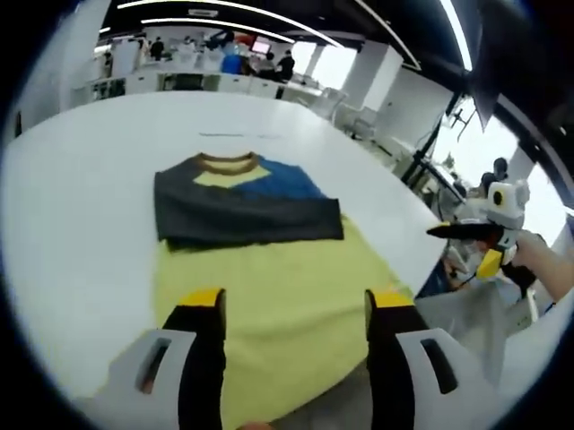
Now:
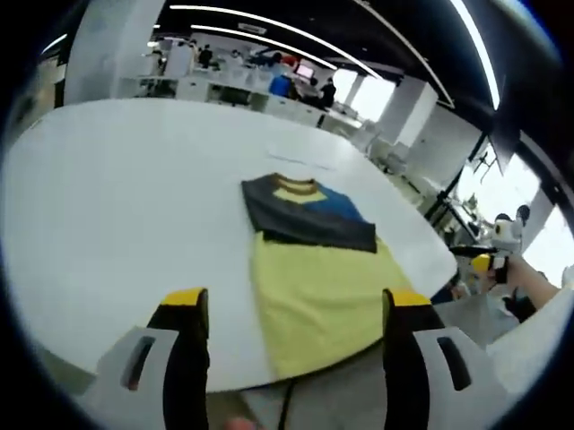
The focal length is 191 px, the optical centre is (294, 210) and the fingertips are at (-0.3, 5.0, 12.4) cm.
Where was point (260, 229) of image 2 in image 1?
[163, 238]
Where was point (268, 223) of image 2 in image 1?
[176, 226]
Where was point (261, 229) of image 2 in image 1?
[164, 238]
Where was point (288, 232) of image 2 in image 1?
[203, 234]
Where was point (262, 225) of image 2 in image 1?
[166, 230]
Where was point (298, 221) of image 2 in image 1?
[224, 214]
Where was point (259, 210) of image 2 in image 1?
[170, 208]
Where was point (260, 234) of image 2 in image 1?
[162, 244]
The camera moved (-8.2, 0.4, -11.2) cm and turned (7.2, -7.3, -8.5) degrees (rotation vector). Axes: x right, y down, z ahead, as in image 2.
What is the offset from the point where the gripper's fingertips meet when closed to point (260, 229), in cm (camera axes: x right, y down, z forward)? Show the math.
In image 1: (163, 238)
Lens distortion: too large to triangulate
Depth ≈ 32.4 cm
Right of the camera ≈ -5.9 cm
Down from the camera ≈ 3.3 cm
From the fingertips = (right, down, depth) − fingertips = (-5.9, 3.3, 32.4) − (-0.3, 5.0, 12.4) = (-5.6, -1.7, 20.0) cm
Is that point where the fingertips would close? no
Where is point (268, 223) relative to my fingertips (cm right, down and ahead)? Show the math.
In image 1: (176, 226)
Lens distortion: too large to triangulate
Depth ≈ 34.4 cm
Right of the camera = (x − centre x) × depth ÷ focal length = (268 − 294) × 34.4 ÷ 191 = -4.7 cm
Down from the camera = (y − centre y) × depth ÷ focal length = (223 − 210) × 34.4 ÷ 191 = 2.3 cm
From the fingertips = (right, down, depth) − fingertips = (-4.7, 2.3, 34.4) − (-0.3, 5.0, 12.4) = (-4.4, -2.7, 22.0) cm
Is that point where the fingertips would close? no
